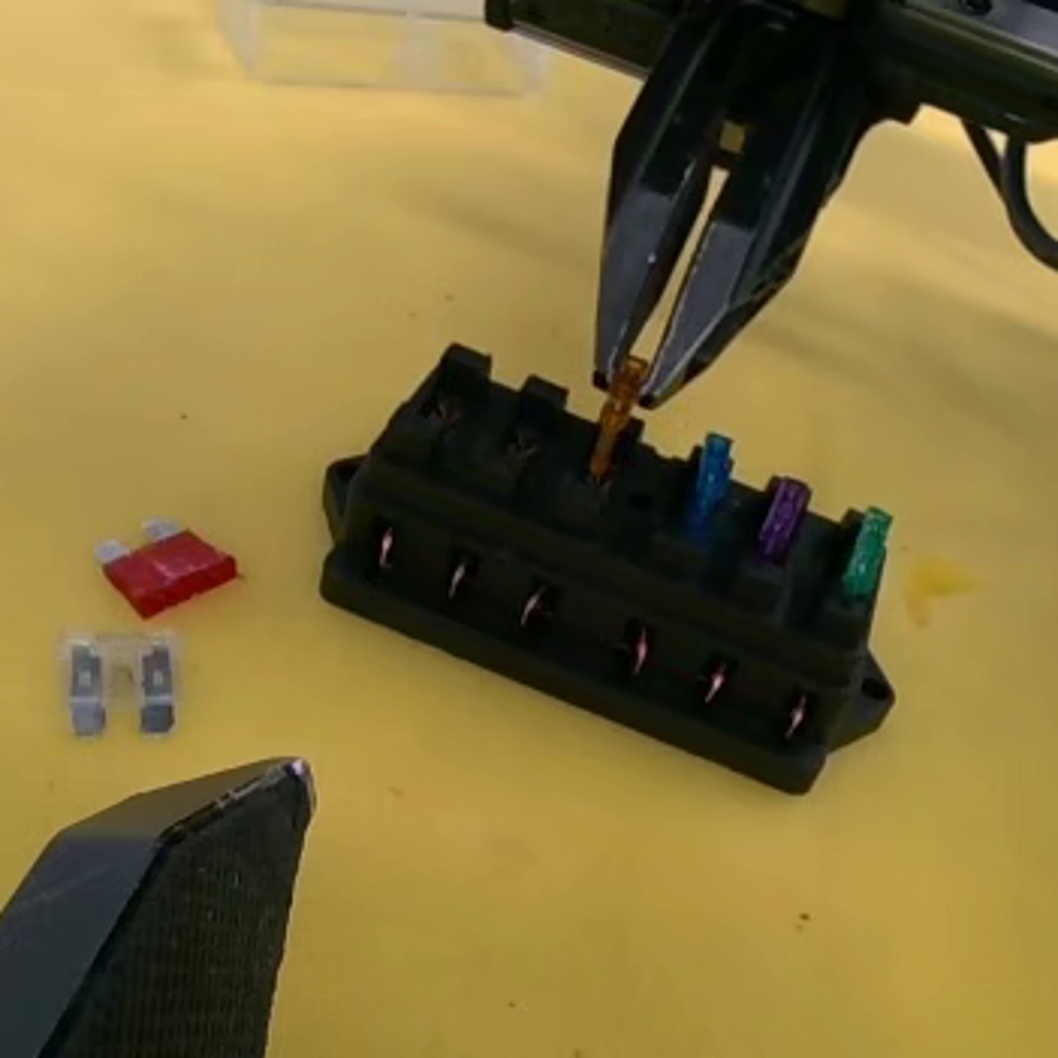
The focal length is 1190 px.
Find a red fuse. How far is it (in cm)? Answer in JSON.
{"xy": [164, 568], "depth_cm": 20.5}
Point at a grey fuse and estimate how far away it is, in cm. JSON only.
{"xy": [122, 685], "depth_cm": 19.5}
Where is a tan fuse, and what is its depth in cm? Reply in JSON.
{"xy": [616, 426], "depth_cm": 20.1}
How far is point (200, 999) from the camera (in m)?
0.078
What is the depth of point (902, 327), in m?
0.339
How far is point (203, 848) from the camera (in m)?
0.079
